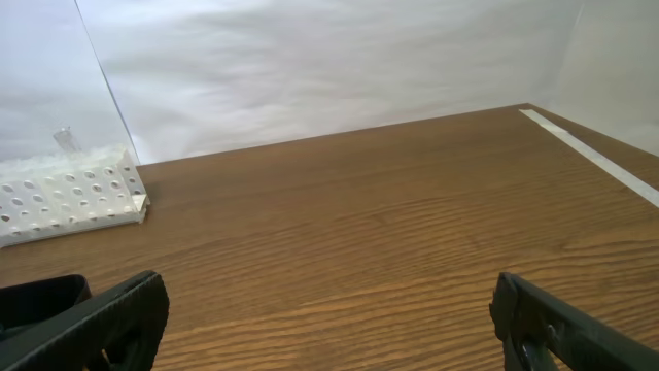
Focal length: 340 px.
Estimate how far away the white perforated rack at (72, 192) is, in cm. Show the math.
Actual size ≈ 10.0 cm
Edge pixels: (62, 155), (75, 231)
Size in the image = √((75 - 62)² + (231 - 155)²) = 77 px
Distance from the camera = focal length · actual size / size in the image = 340 · 10.0 / 77 = 44.2 cm
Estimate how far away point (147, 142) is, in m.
0.591
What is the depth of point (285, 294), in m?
0.326
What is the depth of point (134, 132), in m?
0.578
